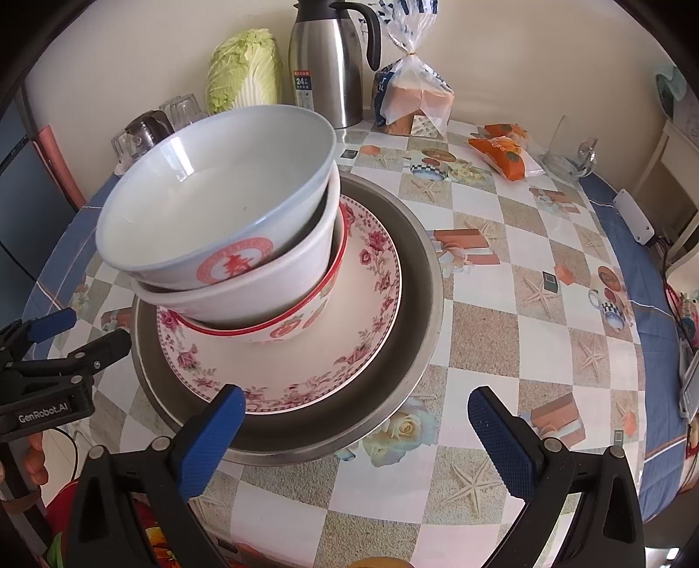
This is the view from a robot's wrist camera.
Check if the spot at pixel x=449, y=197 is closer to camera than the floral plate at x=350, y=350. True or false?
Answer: false
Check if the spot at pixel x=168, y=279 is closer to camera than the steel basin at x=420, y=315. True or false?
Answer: true
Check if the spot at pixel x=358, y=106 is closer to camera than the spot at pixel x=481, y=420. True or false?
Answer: false
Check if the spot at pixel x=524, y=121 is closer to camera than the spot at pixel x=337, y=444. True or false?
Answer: false
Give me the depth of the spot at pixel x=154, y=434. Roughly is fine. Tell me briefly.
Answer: 163 millimeters or so.
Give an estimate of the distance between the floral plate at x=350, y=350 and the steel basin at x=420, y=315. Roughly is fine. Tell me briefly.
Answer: Just about 48 millimeters.
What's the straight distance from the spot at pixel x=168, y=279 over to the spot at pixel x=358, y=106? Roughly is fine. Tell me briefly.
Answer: Somewhere around 470 millimeters.
